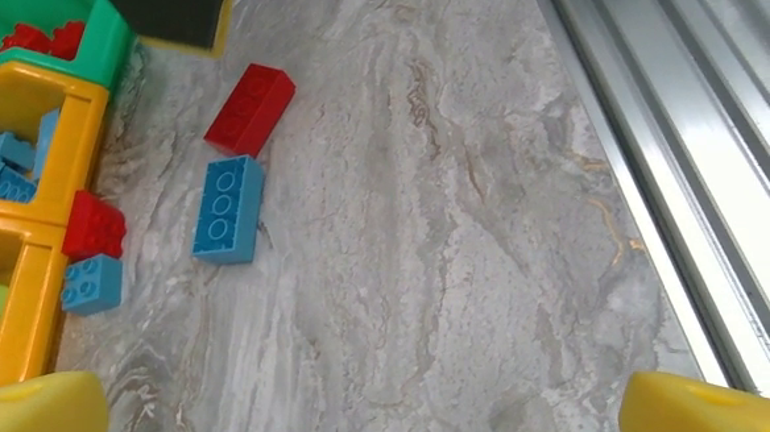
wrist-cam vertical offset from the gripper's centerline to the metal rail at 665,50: up 3.0 centimeters
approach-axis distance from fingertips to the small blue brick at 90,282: 20.9 centimeters
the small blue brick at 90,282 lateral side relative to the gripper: left
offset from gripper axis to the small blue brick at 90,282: left 17.5 centimeters, down 11.5 centimeters
